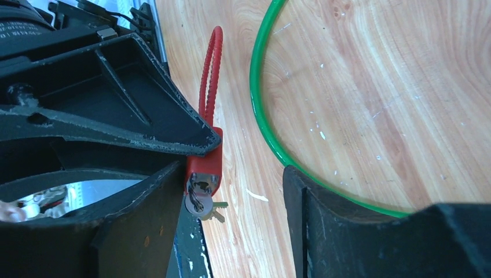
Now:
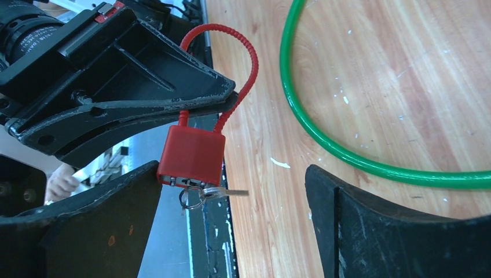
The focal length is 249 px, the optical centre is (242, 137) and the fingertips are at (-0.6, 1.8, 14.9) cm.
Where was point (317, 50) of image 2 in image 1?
[289, 80]
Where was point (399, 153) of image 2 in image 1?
[379, 192]
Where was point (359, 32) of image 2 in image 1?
[332, 67]
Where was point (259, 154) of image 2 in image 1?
[233, 185]
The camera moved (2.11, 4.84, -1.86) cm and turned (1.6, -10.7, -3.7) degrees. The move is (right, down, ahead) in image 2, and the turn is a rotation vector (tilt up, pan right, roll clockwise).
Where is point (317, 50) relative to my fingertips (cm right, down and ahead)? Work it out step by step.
Match in image 1: (289, 80)
Lens distortion: small
Corrected for the turn = (289, 80) rotated by (-1.6, 10.7, 3.7) degrees = (343, 89)
Shift in y = 89 - 50 = 39 px
Pixels from centre = 89 - 137 = -48 px
Depth = (focal length * move down - pixels from centre * move ahead) / shift = (249 * 4.84 - (-48) * (-1.86)) / 39 = (1205.16 - 89.28) / 39 = 1115.88 / 39 = 28.6 cm
Right of the camera ≈ 8.7 cm
Down from the camera ≈ -10.2 cm
From the fingertips = (right, down, depth) - fingertips = (8.7, -10.2, 28.6) - (-0.6, 1.8, 14.9) = (9.3, -12.0, 13.7) cm
Would closing now pinch that exact spot? no
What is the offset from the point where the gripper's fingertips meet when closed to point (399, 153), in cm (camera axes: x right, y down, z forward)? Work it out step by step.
Match in image 1: (379, 192)
Lens distortion: small
Corrected for the turn = (379, 192) rotated by (-1.6, 10.7, 3.7) degrees = (444, 219)
Shift in y = 219 - 153 = 66 px
Pixels from centre = 219 - 137 = 82 px
Depth = (focal length * move down - pixels from centre * move ahead) / shift = (249 * 4.84 - 82 * (-1.86)) / 66 = (1205.16 - (-152.52)) / 66 = 1357.68 / 66 = 20.6 cm
Right of the camera = (x - centre x) * depth / focal length = (399 - 242) * 20.6 / 249 = 13.0 cm
Down from the camera = (y - centre y) * depth / focal length = (153 - 137) * 20.6 / 249 = 1.3 cm
From the fingertips = (right, down, depth) - fingertips = (13.0, 1.3, 20.6) - (-0.6, 1.8, 14.9) = (13.6, -0.5, 5.7) cm
Would closing now pinch that exact spot? no
